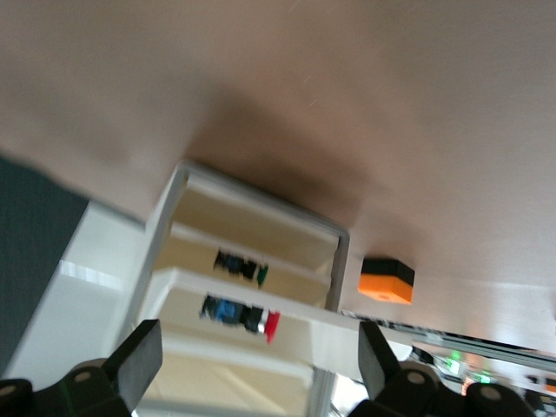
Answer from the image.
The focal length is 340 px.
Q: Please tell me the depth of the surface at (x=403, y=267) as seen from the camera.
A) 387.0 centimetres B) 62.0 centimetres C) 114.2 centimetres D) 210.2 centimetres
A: B
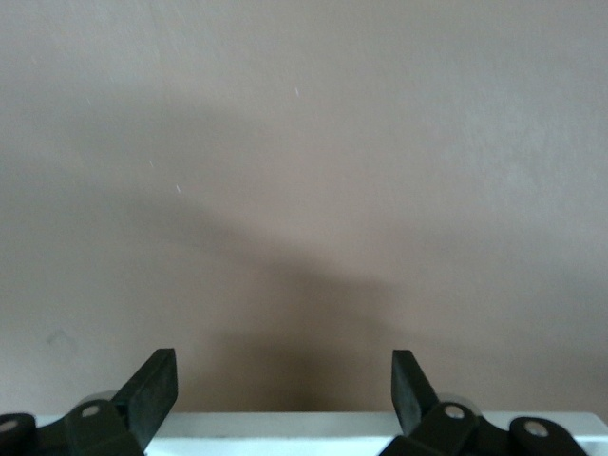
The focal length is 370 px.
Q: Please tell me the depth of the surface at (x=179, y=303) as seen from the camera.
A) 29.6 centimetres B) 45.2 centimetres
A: A
